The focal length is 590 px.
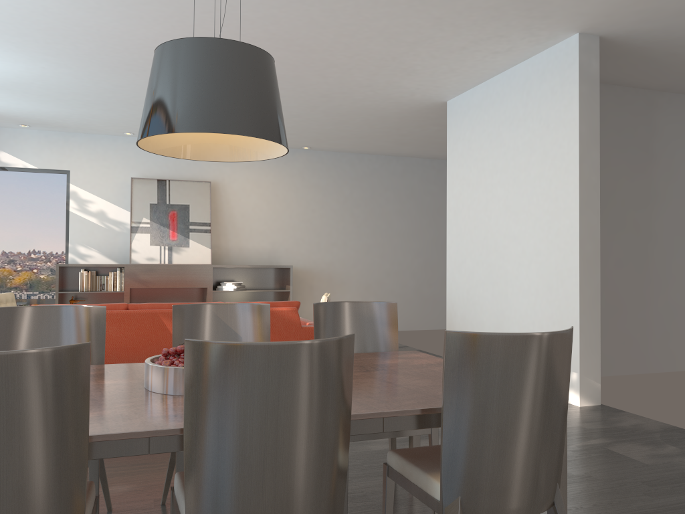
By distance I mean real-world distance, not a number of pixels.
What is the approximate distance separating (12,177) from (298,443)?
8790mm

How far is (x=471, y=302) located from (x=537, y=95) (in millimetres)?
2304

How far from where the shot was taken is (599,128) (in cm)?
507

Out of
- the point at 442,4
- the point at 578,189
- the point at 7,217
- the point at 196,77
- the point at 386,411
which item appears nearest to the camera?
the point at 386,411

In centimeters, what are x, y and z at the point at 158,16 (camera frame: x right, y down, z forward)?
(-148, -188, 475)

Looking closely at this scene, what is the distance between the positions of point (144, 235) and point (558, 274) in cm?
621

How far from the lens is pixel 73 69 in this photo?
6052 mm

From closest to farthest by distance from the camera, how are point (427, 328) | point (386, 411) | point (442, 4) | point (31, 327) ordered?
point (386, 411) < point (31, 327) < point (442, 4) < point (427, 328)

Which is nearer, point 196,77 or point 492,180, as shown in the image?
point 196,77

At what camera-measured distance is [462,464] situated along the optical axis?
179 centimetres

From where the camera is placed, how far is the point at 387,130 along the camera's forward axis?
871 cm

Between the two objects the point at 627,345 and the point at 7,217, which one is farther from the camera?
the point at 7,217

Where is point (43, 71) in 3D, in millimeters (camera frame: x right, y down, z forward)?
(-3100, -1862, 6144)

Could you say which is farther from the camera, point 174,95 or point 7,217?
point 7,217

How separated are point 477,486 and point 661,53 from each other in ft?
17.0

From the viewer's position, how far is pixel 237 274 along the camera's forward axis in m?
9.60

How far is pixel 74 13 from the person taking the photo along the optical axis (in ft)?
15.5

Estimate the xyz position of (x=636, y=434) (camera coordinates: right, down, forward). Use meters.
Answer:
(2.05, 1.27, 4.14)

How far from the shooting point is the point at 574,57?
506cm

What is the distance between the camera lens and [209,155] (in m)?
2.53

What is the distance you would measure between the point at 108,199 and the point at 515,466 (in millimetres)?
8531

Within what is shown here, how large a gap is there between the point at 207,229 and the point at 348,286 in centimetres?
264

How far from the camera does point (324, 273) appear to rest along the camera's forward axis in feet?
33.6
